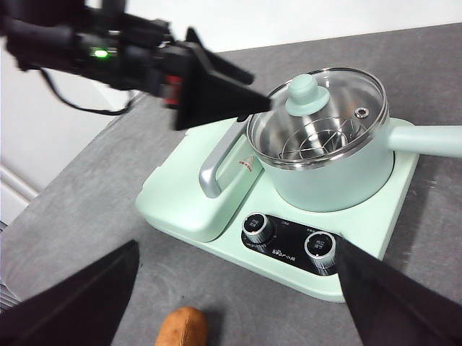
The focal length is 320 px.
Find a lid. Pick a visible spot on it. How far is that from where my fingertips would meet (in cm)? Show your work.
Where the fingertips would meet: at (239, 249), depth: about 12.3 cm
Lid: at (328, 112), depth: about 35.8 cm
Ahead = object depth - fingertip depth = 35.8 - 12.3 = 23.5 cm
Right of the fingertips: about 9.9 cm
Down from the fingertips: about -9.6 cm
Distance = sqrt(ahead^2 + right^2 + down^2) = sqrt(23.5^2 + 9.9^2 + (-9.6)^2) = 27.2 cm
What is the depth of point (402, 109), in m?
0.517
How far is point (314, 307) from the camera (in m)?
0.373
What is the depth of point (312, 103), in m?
0.353
